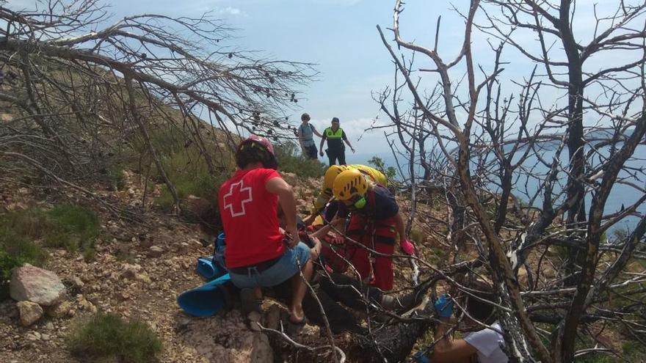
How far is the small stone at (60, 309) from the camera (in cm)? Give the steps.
Endpoints: (46, 312), (72, 307)
Actual span ≈ 18.4 cm
Span in pixels = sqrt((72 - 46)^2 + (312 - 307)^2) = 26 px
Focal length ≈ 560 px
Distance = focal length * actual span / span in pixels = 560 * 18.4 / 26 = 396.3 cm
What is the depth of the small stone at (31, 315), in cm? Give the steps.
Endpoints: (17, 313), (43, 313)
Actual span ≈ 17.3 cm
Span in pixels = 43 - 17 = 26 px
Distance = focal length * actual span / span in pixels = 560 * 17.3 / 26 = 372.6 cm
